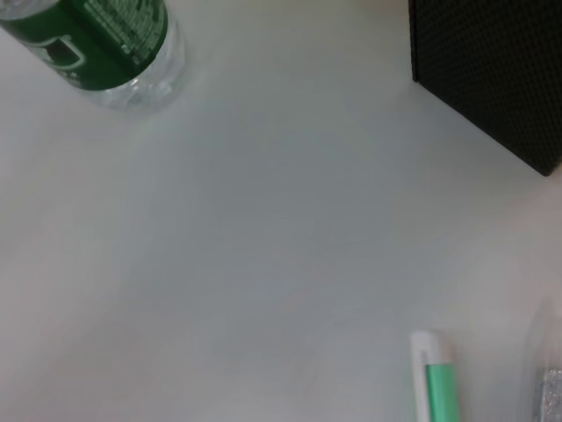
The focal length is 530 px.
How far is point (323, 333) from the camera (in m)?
0.215
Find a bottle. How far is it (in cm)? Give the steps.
Location: (118, 50)
Endpoints: (35, 54), (185, 54)
Span in pixels = 185 - 35 = 150 px
Physical span ≈ 6.9 cm
Distance from the camera = focal length × physical span / span in pixels = 530 × 6.9 / 150 = 24.4 cm
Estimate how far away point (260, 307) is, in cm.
22.4
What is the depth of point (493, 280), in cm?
20.6
